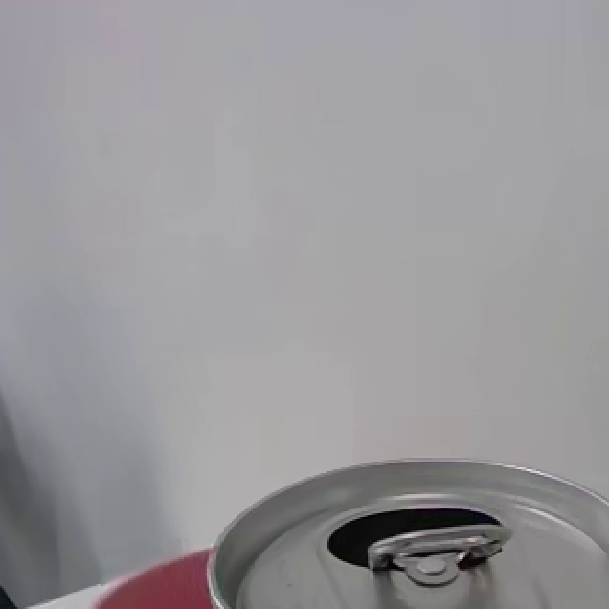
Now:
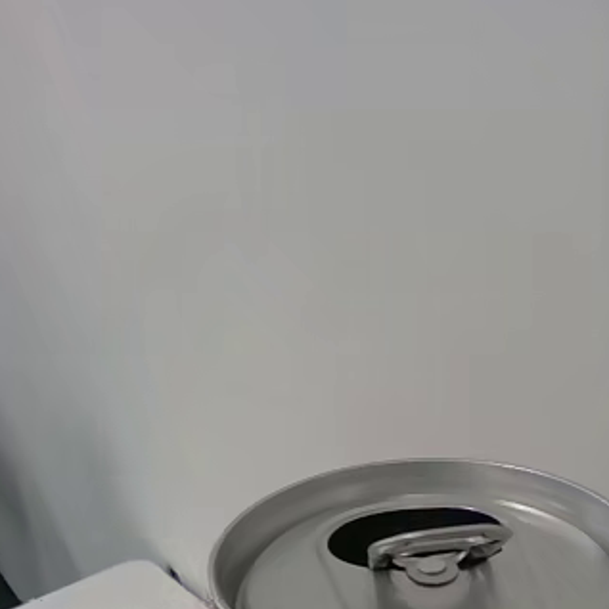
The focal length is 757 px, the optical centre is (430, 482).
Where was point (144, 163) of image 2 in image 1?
[224, 244]
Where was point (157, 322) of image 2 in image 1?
[219, 360]
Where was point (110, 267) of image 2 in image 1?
[183, 317]
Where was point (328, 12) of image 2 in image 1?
[366, 163]
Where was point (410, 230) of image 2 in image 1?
[410, 297]
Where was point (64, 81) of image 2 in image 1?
[166, 182]
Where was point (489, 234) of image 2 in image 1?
[458, 301]
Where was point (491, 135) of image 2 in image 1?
[460, 243]
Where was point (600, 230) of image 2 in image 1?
[519, 300]
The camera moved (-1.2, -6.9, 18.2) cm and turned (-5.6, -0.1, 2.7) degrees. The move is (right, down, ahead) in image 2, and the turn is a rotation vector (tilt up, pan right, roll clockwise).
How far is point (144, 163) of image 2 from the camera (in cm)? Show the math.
Match in image 1: (224, 244)
Lens distortion: small
Without the rotation = (224, 244) rotated by (5.6, 0.1, -2.7) degrees = (205, 171)
Disparity in x = 205 - 144 = 61 px
Pixels from centre = 205 - 430 = -225 px
Depth = (focal length · move right - pixels from centre · move ahead) / disparity = (757 · (-1.2) - (-225) · 18.2) / 61 = (-908.4 - (-4095)) / 61 = 3186.6 / 61 = 52.2 cm
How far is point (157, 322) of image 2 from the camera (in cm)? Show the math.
Match in image 1: (219, 360)
Lens distortion: small
Without the rotation = (219, 360) rotated by (5.6, 0.1, -2.7) degrees = (209, 293)
Disparity in x = 209 - 157 = 52 px
Pixels from centre = 209 - 430 = -221 px
Depth = (focal length · move right - pixels from centre · move ahead) / disparity = (757 · (-1.2) - (-221) · 18.2) / 52 = (-908.4 - (-4022.2)) / 52 = 3113.8 / 52 = 59.9 cm
